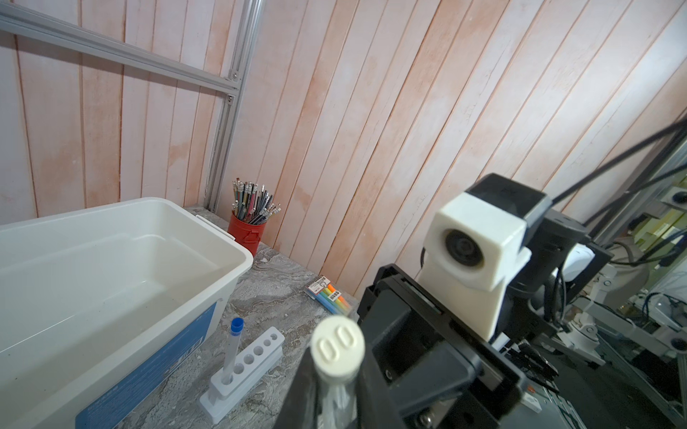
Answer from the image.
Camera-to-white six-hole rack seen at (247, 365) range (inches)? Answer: 15.6 inches from the camera.
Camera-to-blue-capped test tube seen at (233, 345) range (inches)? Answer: 12.9 inches from the camera.
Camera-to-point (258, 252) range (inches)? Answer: 28.9 inches from the camera.
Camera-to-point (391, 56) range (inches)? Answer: 24.5 inches from the camera.
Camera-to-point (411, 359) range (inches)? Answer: 6.2 inches from the camera.
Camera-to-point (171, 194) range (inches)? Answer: 27.7 inches from the camera.
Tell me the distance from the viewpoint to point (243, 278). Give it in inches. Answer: Its depth is about 24.4 inches.
